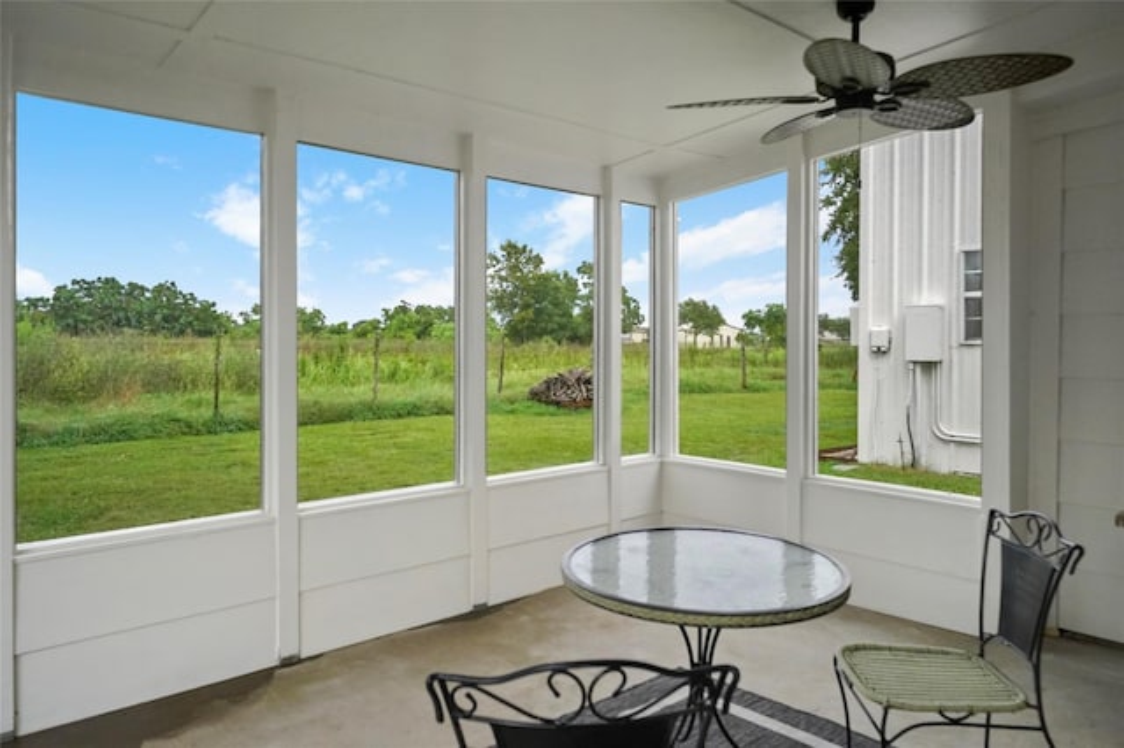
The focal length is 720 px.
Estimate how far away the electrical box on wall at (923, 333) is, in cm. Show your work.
Opposite edges: (923, 304), (923, 362)
Real size ≈ 31.5 cm
Apparent size = 362 - 304 = 58 px
Distance from the camera = focal length * real size / apparent size = 720 * 31.5 / 58 = 391.0 cm
